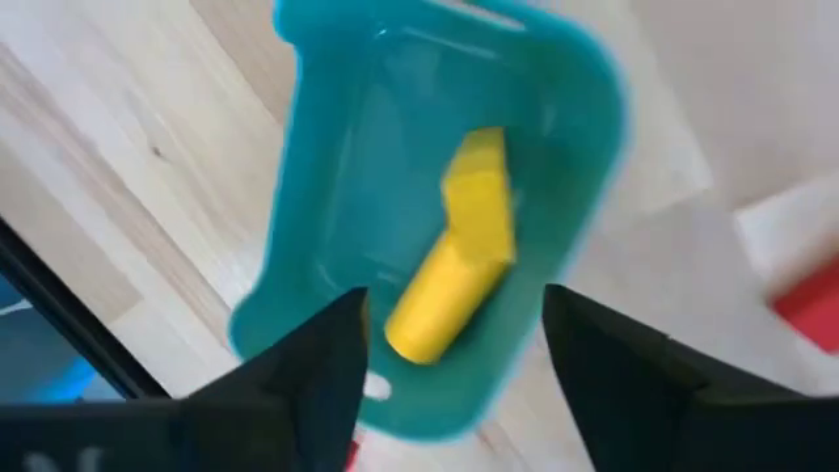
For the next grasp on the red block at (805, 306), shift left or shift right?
Compared with the jaws, the red block at (805, 306) is off to the right.

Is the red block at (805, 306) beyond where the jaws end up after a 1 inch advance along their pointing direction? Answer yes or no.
Yes

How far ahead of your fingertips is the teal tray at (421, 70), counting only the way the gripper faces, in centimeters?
To be level with the teal tray at (421, 70), the gripper must still advance 8.4 centimeters.

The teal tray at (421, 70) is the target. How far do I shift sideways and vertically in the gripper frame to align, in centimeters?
In the gripper frame, pointing the fingers straight at the teal tray at (421, 70) calls for a shift of 0.9 centimeters left and 5.7 centimeters up.

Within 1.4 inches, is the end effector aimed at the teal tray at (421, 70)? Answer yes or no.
No

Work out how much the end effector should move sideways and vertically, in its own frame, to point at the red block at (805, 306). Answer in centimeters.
To center the red block at (805, 306) on the tool axis, the gripper moves 14.5 centimeters right and 3.0 centimeters down.

